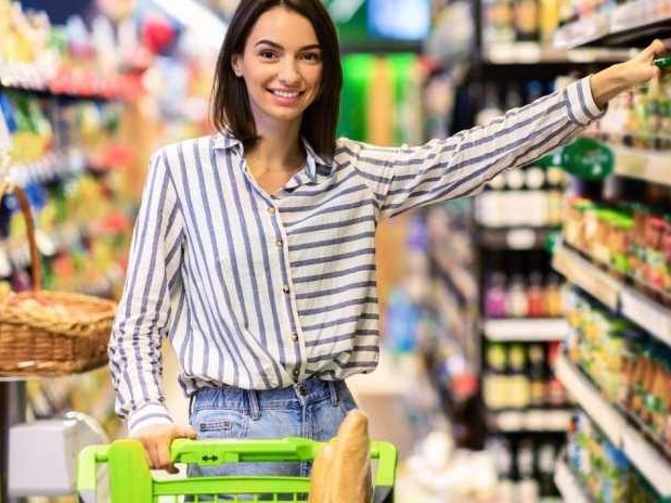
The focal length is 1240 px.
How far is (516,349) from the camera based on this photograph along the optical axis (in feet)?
19.8

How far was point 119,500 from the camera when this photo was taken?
1868 mm

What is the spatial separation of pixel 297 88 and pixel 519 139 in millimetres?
433

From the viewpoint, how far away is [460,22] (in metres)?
6.64

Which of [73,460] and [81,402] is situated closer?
[73,460]

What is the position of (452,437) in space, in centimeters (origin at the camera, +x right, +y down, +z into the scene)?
(62, 98, 654)

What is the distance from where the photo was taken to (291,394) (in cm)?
220

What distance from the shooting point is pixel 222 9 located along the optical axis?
13.0 metres

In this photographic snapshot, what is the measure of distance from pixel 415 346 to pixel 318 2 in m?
7.82

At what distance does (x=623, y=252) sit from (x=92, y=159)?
4.66 metres

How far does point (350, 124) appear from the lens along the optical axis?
1288cm

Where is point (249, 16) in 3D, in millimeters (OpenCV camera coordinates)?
(-151, -414, 2197)

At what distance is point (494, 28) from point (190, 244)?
3.85m

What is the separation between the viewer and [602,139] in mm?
3481

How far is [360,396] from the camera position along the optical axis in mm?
8727

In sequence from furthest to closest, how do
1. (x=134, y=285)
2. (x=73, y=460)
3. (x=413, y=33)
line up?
(x=413, y=33), (x=73, y=460), (x=134, y=285)

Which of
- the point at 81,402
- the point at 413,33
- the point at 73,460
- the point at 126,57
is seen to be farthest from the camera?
the point at 413,33

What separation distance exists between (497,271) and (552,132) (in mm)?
3796

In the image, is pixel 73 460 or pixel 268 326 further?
pixel 73 460

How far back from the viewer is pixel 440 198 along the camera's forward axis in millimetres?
2421

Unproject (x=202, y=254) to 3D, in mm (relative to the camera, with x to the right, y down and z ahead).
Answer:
(-240, 5, 2243)

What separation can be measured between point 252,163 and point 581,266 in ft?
5.37
